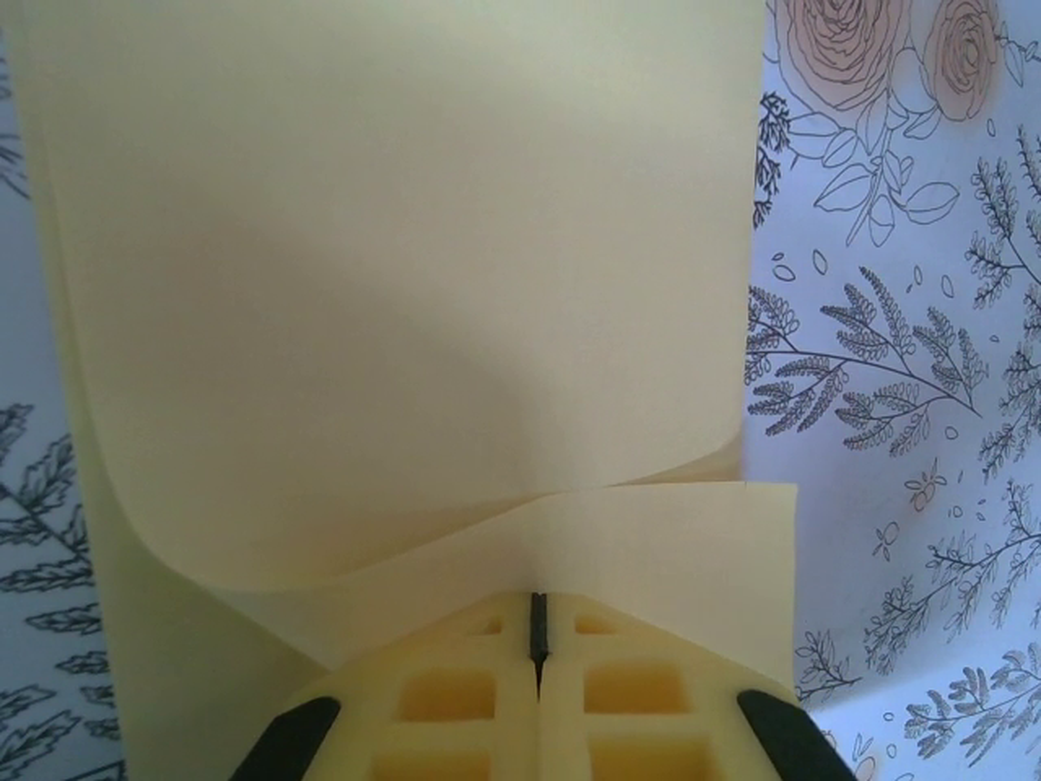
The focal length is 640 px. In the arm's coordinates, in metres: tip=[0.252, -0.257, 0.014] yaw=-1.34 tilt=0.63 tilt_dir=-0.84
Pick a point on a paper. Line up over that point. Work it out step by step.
Paper: pixel (407, 244)
Spot straight below the gripper: (530, 617)
Gap right in the image ~ -0.017 m
Gap up in the image ~ 0.054 m
Image right, in the arm's axes = (cos(yaw), sin(yaw)) = (cos(-1.34), sin(-1.34)) = (0.229, -0.973)
Image up, in the arm's axes = (-sin(yaw), cos(yaw)) = (0.973, 0.229)
Move = gap right * image right + gap up * image up = -0.017 * (0.229, -0.973) + 0.054 * (0.973, 0.229) = (0.049, 0.029) m
New position = tip + move = (0.252, -0.257) + (0.049, 0.029) = (0.301, -0.228) m
Length of the move = sqrt(0.049**2 + 0.029**2) = 0.057 m
Lined up to begin with (within 0.02 m)? 0.057 >= 0.02, so no
